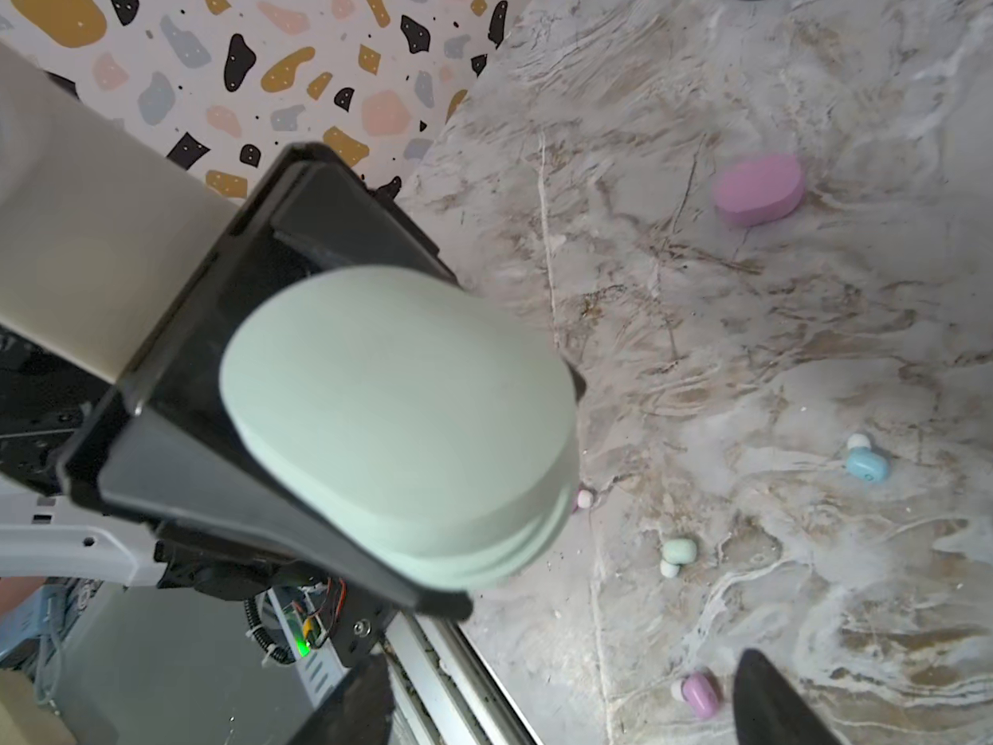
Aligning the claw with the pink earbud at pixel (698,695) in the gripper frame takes 8 centimetres to the right and 20 centimetres down.
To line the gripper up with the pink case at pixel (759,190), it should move 14 centimetres to the right and 3 centimetres up.
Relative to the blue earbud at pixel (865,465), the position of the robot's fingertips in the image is lower.
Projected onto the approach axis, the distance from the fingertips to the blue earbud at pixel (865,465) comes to 19 centimetres.
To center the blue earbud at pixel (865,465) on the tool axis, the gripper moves 17 centimetres to the right and 9 centimetres down.
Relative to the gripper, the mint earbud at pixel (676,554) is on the right.
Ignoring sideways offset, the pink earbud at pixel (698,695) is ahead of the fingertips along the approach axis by 14 centimetres.
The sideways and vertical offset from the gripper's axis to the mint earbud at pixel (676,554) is 7 centimetres to the right and 16 centimetres down.
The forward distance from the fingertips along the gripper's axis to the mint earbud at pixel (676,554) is 19 centimetres.
